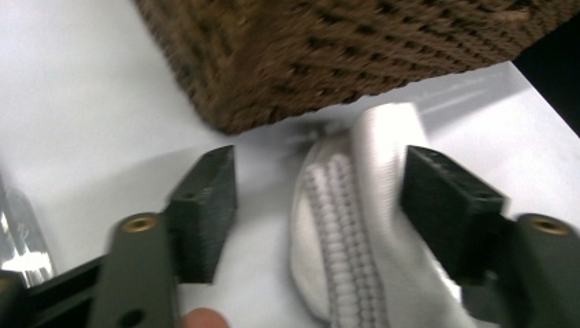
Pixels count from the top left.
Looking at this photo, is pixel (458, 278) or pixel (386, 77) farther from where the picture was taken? pixel (386, 77)
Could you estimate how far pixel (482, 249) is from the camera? 7.2 cm
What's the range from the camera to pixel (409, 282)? 8.5 cm
